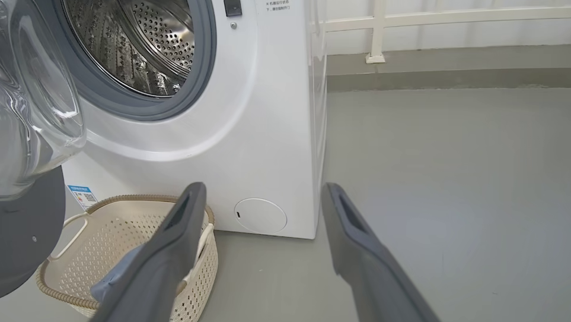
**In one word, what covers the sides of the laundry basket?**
Holes

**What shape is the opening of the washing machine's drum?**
The drum opening is round.

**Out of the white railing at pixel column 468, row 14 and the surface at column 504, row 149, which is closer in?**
the surface at column 504, row 149

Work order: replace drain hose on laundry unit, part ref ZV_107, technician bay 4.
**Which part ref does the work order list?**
Part ref ZV_107.

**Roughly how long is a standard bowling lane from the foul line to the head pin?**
It is about 18 metres, or 60 feet, long.

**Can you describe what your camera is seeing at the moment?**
My gripper's two dark fingers are in front of a white front-loading washing machine with its door open, with a laundry basket holding some blue cloth on a grey floor beside it.

